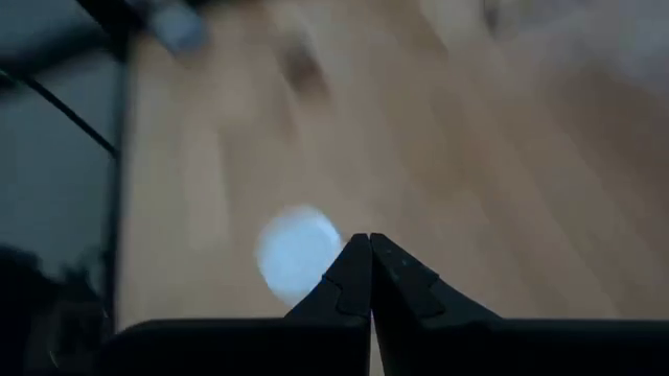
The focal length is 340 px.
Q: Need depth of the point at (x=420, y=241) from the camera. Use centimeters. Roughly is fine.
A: 27
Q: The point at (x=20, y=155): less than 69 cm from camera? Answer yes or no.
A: yes
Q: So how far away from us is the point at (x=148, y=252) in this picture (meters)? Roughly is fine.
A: 0.33
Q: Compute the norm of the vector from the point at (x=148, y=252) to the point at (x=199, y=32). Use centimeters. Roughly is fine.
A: 29
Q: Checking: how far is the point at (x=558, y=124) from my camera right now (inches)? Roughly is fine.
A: 11
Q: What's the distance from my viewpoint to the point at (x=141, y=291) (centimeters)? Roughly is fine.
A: 31
